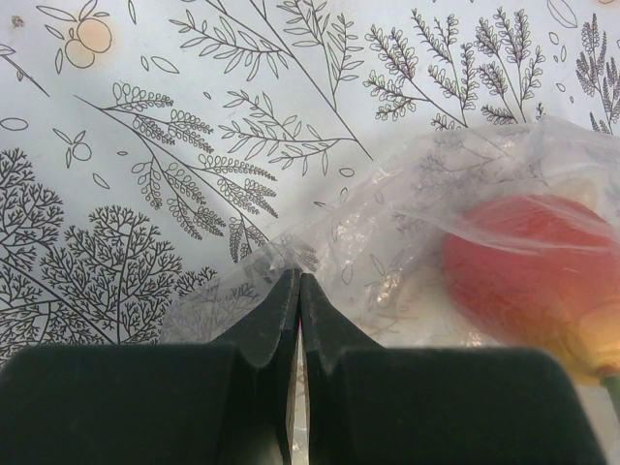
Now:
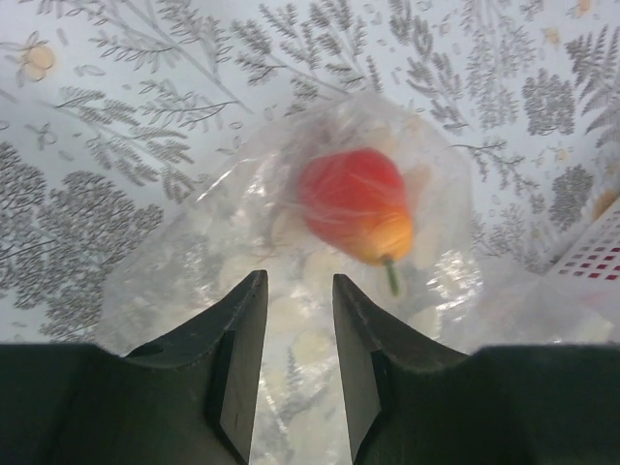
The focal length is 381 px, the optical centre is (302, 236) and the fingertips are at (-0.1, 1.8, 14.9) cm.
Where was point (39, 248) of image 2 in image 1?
[34, 308]
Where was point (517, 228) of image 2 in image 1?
out of view
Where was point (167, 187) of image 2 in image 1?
[234, 246]
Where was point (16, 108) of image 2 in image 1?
[45, 102]
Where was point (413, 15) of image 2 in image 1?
[607, 55]
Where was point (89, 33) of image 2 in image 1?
[171, 11]
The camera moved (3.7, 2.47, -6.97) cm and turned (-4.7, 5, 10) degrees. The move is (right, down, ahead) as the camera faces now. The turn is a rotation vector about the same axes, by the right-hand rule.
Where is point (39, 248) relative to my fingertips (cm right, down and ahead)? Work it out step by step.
Match in image 1: (34, 308)
Lens distortion: small
Without the rotation = (34, 308) rotated by (4.7, -5, -10) degrees = (2, 330)
Parallax in y = 330 - 248 = 82 px
Pixels from centre = 330 - 236 = 94 px
Depth = (focal length × move down - pixels from centre × move ahead) / parallax = (381 × 2.47 - 94 × (-6.97)) / 82 = (941.07 - (-655.18)) / 82 = 1596.25 / 82 = 19.5 cm
Right of the camera ≈ -13.7 cm
Down from the camera ≈ 0.6 cm
Offset = (right, down, depth) - fingertips = (-13.7, 0.6, 19.5) - (-0.1, 1.8, 14.9) = (-13.6, -1.2, 4.6) cm
Is that point where the fingertips would close? no
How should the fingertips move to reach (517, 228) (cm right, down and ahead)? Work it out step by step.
Match in image 1: out of view, so can't triangulate
Depth ≈ 32.9 cm
Right of the camera ≈ 18.8 cm
Down from the camera ≈ -0.7 cm
Offset = (right, down, depth) - fingertips = (18.8, -0.7, 32.9) - (-0.1, 1.8, 14.9) = (18.9, -2.5, 18.0) cm
Is that point where the fingertips would close? no
